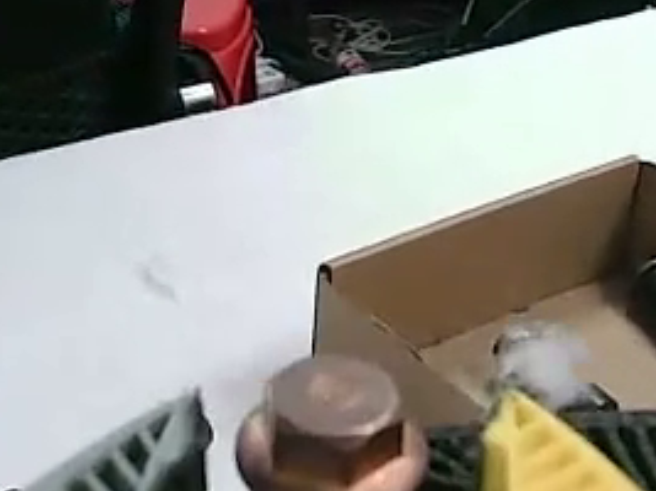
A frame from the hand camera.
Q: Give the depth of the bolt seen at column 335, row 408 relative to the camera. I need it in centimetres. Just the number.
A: 12.5
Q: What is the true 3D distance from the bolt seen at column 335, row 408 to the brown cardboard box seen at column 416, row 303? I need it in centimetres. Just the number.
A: 26.6
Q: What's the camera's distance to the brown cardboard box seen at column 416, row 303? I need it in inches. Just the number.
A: 15.3
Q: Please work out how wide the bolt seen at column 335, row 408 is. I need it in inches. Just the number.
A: 0.6
